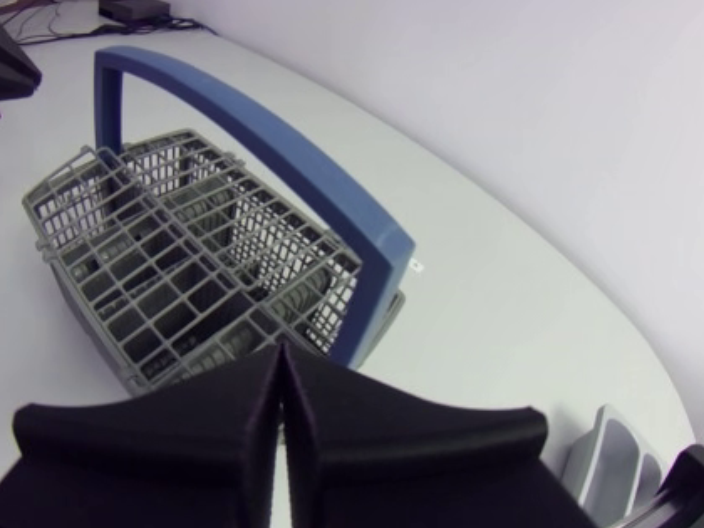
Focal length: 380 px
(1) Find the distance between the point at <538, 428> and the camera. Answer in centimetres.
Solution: Approximately 4.2 centimetres.
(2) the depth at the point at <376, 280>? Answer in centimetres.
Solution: Depth: 12.2 centimetres.
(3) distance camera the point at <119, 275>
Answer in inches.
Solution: Maybe 7.1 inches.
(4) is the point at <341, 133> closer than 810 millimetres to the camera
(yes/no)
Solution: yes
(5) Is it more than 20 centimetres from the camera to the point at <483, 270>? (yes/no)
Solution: yes
